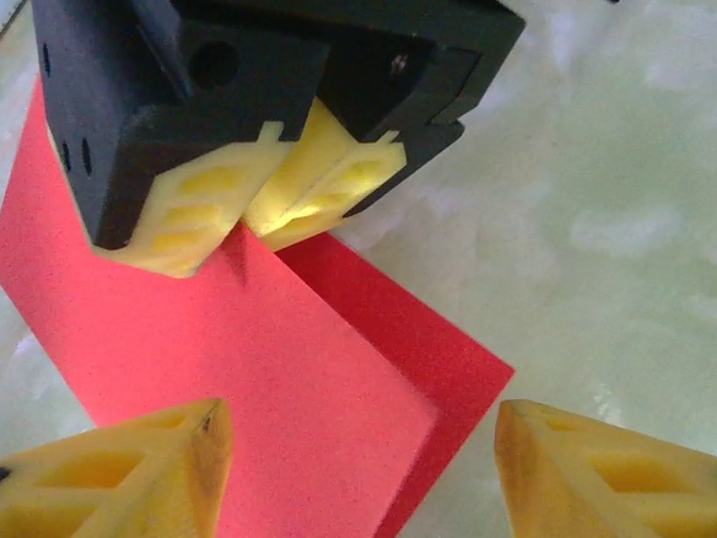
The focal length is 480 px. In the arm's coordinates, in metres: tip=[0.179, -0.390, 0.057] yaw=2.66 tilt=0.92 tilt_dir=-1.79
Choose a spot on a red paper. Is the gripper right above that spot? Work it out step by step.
Red paper: at (80, 299)
Going straight down, the gripper lands at: (411, 404)
Gap right in the picture ~ -0.122 m
Gap up in the picture ~ 0.035 m
Picture right, in the arm's axes = (cos(yaw), sin(yaw)) = (cos(2.66), sin(2.66)) = (-0.886, 0.463)
Picture up, in the arm's axes = (-sin(yaw), cos(yaw)) = (-0.463, -0.886)
Move = gap right * picture right + gap up * picture up = -0.122 * (-0.886, 0.463) + 0.035 * (-0.463, -0.886) = (0.092, -0.087) m
Goal = tip + move = (0.179, -0.390) + (0.092, -0.087) = (0.271, -0.477) m
Distance to move = sqrt(0.092**2 + (-0.087)**2) = 0.127 m
Lined up (within 0.02 m)? 0.127 >= 0.02, so no
